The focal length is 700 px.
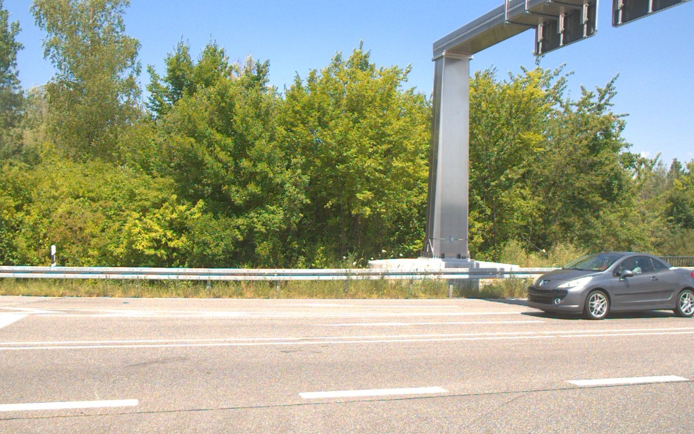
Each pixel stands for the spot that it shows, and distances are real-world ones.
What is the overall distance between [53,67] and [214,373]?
87.4 feet

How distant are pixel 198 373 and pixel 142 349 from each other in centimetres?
178

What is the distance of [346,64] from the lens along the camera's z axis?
24487 millimetres

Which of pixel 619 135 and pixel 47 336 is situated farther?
pixel 619 135

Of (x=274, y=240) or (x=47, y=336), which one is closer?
(x=47, y=336)

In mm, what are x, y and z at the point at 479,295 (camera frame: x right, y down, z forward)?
(4150, 2331, 21923)

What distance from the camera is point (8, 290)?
1942 centimetres

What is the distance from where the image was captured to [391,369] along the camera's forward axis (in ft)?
26.4

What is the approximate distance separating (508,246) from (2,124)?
68.3 feet

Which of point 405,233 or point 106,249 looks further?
point 405,233

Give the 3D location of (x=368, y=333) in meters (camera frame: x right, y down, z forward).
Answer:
(0.35, 1.80, 11.33)

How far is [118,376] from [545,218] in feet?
86.5

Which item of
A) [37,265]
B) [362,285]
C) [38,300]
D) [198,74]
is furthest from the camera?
[198,74]

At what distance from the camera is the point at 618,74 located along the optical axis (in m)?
30.8

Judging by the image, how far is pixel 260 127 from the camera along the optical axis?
72.1 ft

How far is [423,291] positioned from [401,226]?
32.0ft

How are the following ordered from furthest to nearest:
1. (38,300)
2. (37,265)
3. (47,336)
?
(37,265) → (38,300) → (47,336)

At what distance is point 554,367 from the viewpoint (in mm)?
8414

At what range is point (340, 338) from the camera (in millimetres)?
10666

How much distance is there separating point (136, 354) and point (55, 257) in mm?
15533

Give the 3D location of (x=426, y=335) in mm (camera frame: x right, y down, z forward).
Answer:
(1273, 1799, 11176)

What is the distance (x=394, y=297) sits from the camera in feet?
67.1

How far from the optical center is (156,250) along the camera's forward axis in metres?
21.0
